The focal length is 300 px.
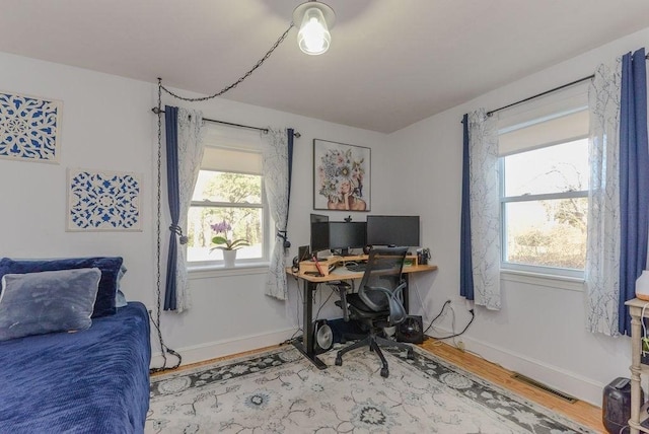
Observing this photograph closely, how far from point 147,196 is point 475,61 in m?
2.79

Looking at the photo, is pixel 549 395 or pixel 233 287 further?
pixel 233 287

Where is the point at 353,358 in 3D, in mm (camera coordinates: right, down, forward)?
(259, 1270, 2719)

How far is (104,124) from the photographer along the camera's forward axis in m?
2.41

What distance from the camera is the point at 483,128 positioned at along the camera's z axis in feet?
8.84

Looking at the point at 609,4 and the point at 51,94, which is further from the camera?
the point at 51,94

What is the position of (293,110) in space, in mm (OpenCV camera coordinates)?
(-323, -1118, 3164)

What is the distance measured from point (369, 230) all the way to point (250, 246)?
1.30 metres

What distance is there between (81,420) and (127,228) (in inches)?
70.2

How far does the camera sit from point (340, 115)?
130 inches

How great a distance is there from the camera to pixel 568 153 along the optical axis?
229cm

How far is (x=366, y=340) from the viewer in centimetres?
273

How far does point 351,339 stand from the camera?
3.11m

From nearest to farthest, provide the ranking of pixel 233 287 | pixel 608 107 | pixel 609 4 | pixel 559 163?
pixel 609 4, pixel 608 107, pixel 559 163, pixel 233 287

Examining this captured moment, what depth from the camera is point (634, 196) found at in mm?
1833

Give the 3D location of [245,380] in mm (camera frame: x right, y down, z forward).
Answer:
(-606, 1263, 2336)

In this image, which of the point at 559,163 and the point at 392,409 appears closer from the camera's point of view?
the point at 392,409

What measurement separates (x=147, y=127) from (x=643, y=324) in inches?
144

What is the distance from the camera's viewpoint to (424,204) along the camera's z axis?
341 centimetres

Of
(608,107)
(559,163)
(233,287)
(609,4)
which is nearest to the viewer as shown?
(609,4)

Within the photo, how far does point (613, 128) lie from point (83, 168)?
3.71 m

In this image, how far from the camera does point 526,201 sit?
8.35 ft

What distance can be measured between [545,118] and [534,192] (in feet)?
1.91
